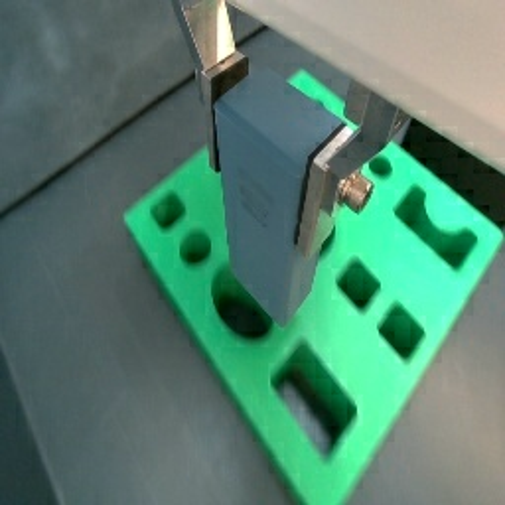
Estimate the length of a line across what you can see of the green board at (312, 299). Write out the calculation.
Actual size ≈ 24.1 cm
Edge pixels: (212, 364), (464, 202)
Size in the image = sqrt((464 - 212)^2 + (364 - 202)^2) = 300 px
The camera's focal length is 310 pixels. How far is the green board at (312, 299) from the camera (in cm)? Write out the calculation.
Depth = focal length * actual size / size in the image = 310 * 24.1 / 300 = 24.9 cm
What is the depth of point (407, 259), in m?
0.249
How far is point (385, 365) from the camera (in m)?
0.215
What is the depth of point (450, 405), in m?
0.250
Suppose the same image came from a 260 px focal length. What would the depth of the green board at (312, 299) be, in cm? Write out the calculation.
Depth = focal length * actual size / size in the image = 260 * 24.1 / 300 = 20.9 cm
